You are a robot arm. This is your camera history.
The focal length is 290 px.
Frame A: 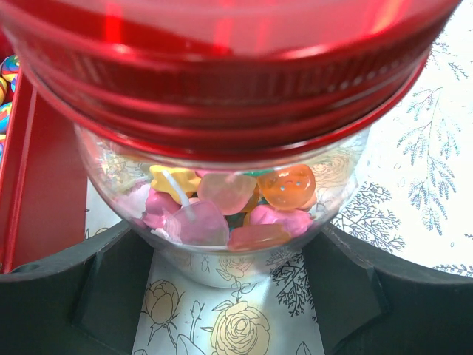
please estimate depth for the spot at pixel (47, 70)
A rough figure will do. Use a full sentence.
The camera depth at the spot at pixel (47, 70) is 2 inches.

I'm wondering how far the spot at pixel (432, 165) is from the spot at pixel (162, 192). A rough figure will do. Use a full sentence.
The spot at pixel (432, 165) lies at a distance from the spot at pixel (162, 192) of about 7 inches.

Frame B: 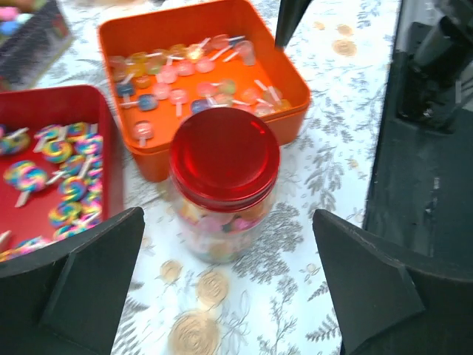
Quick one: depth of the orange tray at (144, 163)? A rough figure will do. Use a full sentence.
The orange tray at (144, 163) sits 10 inches from the camera.

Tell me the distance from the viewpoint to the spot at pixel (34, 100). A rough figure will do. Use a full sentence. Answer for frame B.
Measured from the camera, the spot at pixel (34, 100) is 11 inches away.

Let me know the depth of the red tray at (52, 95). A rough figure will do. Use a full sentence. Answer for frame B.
The red tray at (52, 95) lies at roughly 11 inches from the camera.

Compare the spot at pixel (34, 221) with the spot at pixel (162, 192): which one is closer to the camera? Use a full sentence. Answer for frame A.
Comparing the spot at pixel (34, 221) with the spot at pixel (162, 192), the nearer to the camera is the spot at pixel (162, 192).

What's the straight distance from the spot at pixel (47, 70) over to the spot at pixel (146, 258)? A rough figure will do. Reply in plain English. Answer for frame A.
Straight-line distance, the spot at pixel (47, 70) to the spot at pixel (146, 258): 4 inches.

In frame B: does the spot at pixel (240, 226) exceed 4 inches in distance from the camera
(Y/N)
Y

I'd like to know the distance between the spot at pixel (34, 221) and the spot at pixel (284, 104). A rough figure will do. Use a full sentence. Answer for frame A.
Taking depth into account, the spot at pixel (34, 221) and the spot at pixel (284, 104) are 4 inches apart.

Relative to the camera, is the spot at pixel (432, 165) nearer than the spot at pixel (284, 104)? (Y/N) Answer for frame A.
N

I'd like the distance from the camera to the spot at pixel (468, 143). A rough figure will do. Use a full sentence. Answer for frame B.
The camera depth at the spot at pixel (468, 143) is 13 inches.

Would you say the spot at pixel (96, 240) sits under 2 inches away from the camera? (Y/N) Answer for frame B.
N

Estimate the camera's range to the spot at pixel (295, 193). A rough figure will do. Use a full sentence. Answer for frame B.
From the lens, the spot at pixel (295, 193) is about 12 inches away.

